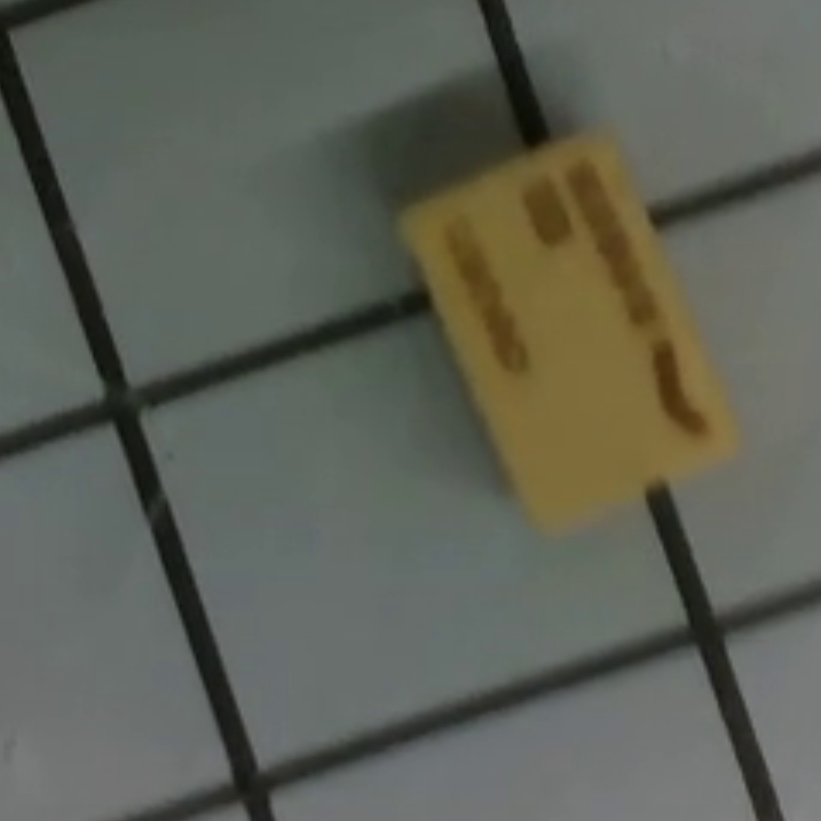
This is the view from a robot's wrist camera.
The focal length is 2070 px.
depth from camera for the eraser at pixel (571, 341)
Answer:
Depth: 20.5 cm.
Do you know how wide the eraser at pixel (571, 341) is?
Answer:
roughly 2.3 cm
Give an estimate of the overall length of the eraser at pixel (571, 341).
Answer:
Around 3.6 cm, longest side.
